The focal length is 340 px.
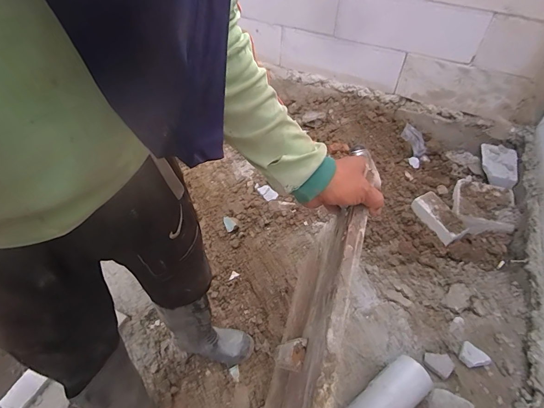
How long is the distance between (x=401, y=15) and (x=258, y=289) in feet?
4.018

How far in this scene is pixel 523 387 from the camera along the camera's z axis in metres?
0.809

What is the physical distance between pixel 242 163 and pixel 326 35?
0.718 m

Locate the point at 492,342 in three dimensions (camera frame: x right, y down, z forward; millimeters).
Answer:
(582, 365, 901)

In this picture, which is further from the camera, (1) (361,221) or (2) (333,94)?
(2) (333,94)

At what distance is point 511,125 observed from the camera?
1449 mm

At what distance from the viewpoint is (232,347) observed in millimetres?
1037

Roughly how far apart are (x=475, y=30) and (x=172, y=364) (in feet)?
5.341

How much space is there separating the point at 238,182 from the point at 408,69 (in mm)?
907

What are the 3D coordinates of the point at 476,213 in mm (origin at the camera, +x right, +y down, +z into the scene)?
(780, 36, 1301)

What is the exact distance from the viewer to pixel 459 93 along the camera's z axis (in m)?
1.476

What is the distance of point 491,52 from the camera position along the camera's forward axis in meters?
1.337

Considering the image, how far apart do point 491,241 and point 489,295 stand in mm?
317

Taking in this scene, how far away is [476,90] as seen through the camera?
143.5 centimetres

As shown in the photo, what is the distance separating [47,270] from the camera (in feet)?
1.369

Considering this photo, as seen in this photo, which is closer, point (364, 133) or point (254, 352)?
point (254, 352)

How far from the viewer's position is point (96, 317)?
24.91 inches

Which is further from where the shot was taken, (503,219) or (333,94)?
(333,94)

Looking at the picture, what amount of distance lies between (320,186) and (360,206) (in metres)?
0.071

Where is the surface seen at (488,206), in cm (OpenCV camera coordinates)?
(81.8, 0.8, 128.6)

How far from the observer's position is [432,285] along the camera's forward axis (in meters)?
1.040

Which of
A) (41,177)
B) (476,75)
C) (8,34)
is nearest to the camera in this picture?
(8,34)

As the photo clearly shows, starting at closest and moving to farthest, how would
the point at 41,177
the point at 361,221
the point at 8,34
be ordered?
the point at 8,34
the point at 41,177
the point at 361,221
